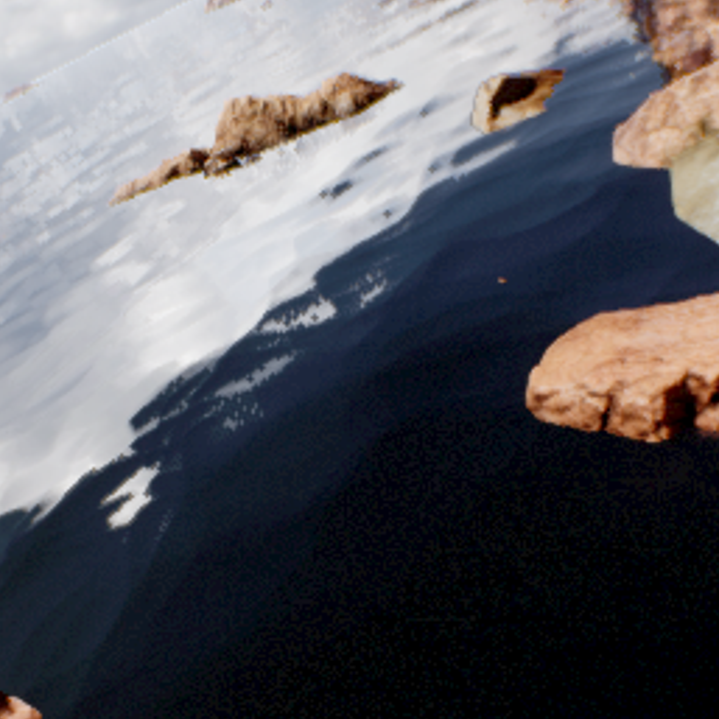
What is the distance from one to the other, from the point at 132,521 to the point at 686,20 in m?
27.2

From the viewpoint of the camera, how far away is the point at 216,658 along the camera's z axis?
512 inches

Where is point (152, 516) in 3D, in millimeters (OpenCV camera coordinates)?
(-4298, 3276, 17740)

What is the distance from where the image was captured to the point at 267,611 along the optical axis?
13560 mm

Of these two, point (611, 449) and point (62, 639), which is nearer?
point (611, 449)

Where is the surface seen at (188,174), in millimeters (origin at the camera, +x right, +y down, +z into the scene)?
(-9466, -9603, 49160)

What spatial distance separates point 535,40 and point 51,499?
102ft

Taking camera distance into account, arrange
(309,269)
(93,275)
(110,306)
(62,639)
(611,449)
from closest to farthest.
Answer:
(611,449)
(62,639)
(309,269)
(110,306)
(93,275)

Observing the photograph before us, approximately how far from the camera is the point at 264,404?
2030 cm

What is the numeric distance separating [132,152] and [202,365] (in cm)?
4765

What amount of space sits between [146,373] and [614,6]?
2746 cm

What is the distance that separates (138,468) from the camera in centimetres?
1995

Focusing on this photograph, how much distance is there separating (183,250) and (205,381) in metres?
13.9

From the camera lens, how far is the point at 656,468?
13.1 meters

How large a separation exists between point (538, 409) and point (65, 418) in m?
14.6

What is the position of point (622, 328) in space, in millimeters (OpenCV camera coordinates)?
(4579, -417, 16539)

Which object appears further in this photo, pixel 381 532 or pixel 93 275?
pixel 93 275

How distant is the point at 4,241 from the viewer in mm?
57009

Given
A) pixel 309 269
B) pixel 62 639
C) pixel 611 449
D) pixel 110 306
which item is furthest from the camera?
pixel 110 306

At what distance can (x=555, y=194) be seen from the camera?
2443 centimetres

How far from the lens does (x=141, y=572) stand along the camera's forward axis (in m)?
16.0

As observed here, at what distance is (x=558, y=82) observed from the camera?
3406 centimetres

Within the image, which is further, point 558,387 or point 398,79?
point 398,79
